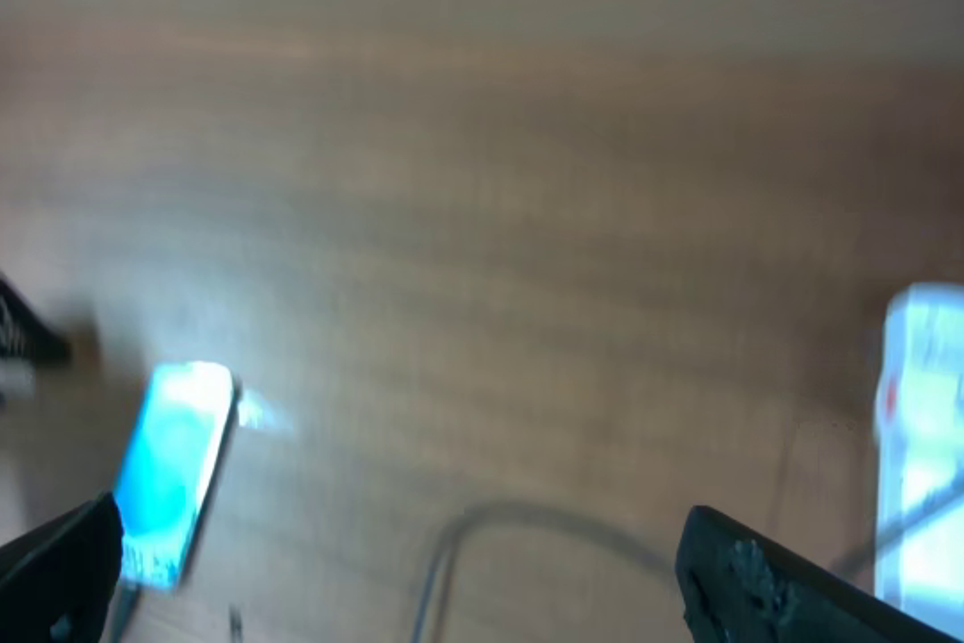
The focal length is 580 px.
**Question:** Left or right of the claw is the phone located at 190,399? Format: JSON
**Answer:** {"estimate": "left"}

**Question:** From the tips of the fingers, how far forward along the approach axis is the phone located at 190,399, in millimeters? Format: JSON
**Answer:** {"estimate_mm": 295}

